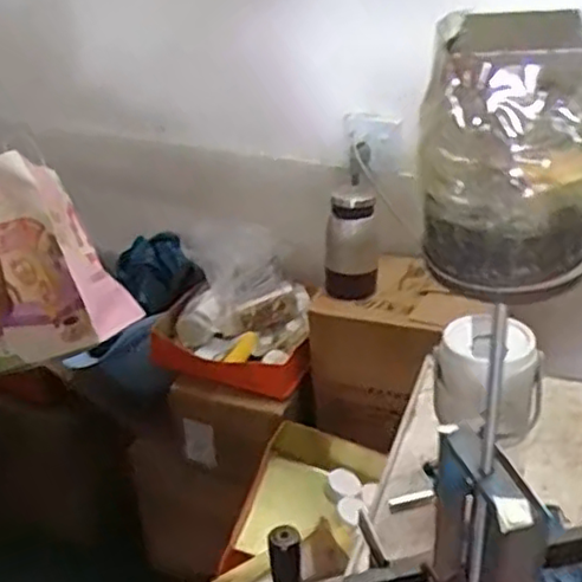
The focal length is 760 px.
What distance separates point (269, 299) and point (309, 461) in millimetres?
294

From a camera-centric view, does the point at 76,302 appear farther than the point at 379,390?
No

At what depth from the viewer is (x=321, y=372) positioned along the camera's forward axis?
1238mm

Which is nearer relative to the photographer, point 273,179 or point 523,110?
point 523,110

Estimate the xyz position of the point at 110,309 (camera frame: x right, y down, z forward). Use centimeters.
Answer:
(-24.8, 2.5, 105.9)

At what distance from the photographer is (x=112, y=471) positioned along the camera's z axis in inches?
58.42

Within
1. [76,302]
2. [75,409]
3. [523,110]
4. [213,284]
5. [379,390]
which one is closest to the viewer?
[523,110]

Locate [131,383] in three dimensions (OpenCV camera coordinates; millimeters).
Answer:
(-285, 167, 1380)

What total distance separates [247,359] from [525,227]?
1.013 meters

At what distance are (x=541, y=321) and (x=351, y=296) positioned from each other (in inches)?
12.39

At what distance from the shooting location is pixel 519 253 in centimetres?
24.5

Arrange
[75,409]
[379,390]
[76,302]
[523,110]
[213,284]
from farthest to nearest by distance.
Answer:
[75,409] → [213,284] → [379,390] → [76,302] → [523,110]

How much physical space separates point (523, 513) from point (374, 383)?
89.3 cm

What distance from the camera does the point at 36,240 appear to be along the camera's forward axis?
104.0 cm

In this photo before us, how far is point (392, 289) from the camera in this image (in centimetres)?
118.0

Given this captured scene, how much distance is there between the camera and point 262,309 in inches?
51.37

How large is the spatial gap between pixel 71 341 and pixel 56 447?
1.794ft

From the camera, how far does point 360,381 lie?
1199mm

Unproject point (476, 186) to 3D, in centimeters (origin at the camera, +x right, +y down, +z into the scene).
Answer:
(5.8, -3.3, 23.6)

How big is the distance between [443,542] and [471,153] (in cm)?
24.3

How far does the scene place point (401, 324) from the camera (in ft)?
3.770

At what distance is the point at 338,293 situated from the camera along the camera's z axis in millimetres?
1195
